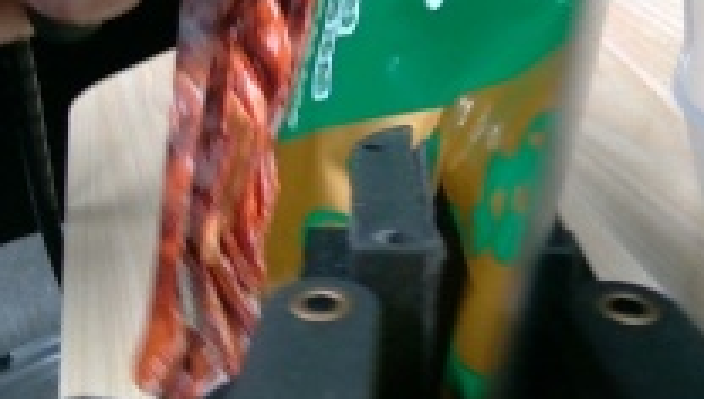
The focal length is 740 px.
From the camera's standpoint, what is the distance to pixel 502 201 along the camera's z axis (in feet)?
0.263

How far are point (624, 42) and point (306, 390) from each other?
30.9 centimetres

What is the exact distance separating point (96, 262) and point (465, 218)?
0.908ft

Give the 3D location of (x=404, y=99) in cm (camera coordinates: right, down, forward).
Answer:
(0.7, -1.4, 10.0)

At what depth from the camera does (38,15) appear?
0.740 feet

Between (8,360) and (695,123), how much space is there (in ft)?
4.070

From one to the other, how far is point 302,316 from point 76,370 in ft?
0.789

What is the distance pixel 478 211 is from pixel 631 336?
22 millimetres

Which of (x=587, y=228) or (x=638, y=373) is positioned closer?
(x=638, y=373)

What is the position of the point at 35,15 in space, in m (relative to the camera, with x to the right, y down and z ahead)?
(-0.099, -0.058, 0.226)

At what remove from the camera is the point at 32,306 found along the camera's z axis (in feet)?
4.241

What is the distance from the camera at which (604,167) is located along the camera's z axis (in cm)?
27.5

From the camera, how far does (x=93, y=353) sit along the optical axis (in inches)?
11.28

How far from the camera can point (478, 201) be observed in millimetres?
83

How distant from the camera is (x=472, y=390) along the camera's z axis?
3.13 inches

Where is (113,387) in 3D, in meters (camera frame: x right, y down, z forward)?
(-0.085, 0.067, 0.271)

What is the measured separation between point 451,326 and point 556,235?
0.015m

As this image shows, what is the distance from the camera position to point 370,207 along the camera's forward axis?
8.1cm

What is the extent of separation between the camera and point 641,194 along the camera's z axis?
0.848ft
